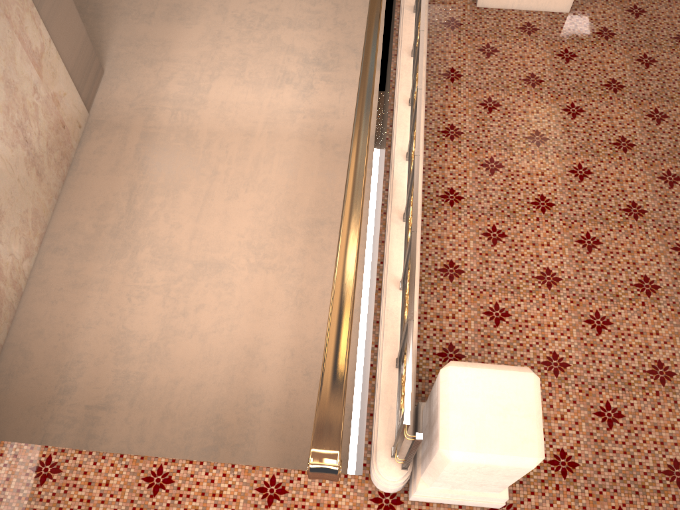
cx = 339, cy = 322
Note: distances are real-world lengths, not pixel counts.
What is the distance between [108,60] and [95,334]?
4.40 meters

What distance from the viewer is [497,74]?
4.15 metres

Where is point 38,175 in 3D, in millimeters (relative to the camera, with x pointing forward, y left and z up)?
(6879, 3541, 1723)

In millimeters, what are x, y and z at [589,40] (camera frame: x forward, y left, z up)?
(4312, -1838, 2073)

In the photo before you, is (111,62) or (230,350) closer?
(230,350)

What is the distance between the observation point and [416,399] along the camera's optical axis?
309 centimetres

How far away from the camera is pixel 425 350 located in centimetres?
321

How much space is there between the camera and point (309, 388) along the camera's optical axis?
6261 millimetres

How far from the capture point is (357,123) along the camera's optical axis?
145 inches

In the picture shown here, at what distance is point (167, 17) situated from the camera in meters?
8.84

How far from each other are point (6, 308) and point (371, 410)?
517 cm

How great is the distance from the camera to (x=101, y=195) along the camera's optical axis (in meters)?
7.37

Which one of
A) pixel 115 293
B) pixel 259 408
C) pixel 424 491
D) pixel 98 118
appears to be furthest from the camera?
pixel 98 118

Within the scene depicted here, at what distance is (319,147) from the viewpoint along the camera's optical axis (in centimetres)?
773

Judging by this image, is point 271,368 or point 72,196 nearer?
point 271,368

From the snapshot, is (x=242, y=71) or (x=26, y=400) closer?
(x=26, y=400)

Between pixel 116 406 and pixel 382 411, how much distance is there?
13.9ft

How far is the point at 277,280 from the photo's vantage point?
684 centimetres

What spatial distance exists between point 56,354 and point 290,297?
104 inches

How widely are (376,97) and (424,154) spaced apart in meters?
4.76

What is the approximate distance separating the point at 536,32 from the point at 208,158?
15.0 ft

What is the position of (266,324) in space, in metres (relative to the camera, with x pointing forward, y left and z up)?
(6.59, 0.83, -0.03)

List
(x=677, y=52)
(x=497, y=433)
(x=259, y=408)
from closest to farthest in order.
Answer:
(x=497, y=433)
(x=677, y=52)
(x=259, y=408)
